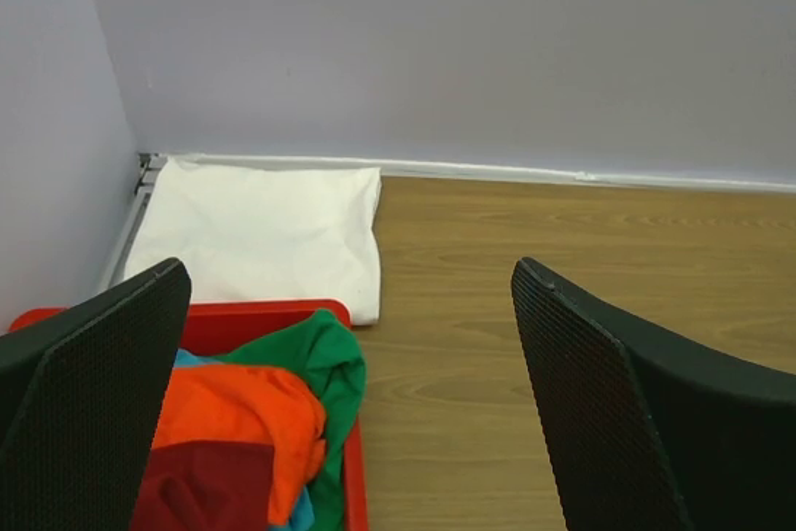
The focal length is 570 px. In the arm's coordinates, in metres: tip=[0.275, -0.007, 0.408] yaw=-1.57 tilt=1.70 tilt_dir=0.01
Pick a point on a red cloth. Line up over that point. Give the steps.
Red cloth: pixel (203, 492)
Going straight down, the gripper lands: below the picture
Offset right in the picture ≈ -0.085 m
Offset up in the picture ≈ 0.047 m
Picture right, in the arm's axes = (cos(yaw), sin(yaw)) = (cos(-1.57), sin(-1.57)) = (0.001, -1.000)
Picture up, in the arm's axes = (-sin(yaw), cos(yaw)) = (1.000, 0.001)
Move = offset right × picture right + offset up × picture up = -0.085 × (0.001, -1.000) + 0.047 × (1.000, 0.001) = (0.047, 0.085) m
Target = tip + move = (0.275, -0.007) + (0.047, 0.085) = (0.322, 0.078) m
Length of the move = √(0.047² + 0.085²) = 0.097 m
Lined up before the move (within 0.02 m)? 0.097 ≥ 0.02, so no
